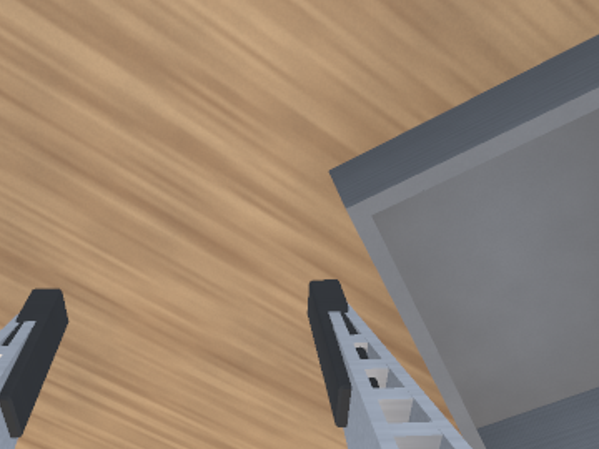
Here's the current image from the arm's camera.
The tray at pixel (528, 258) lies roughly 13.3 cm from the fingertips.
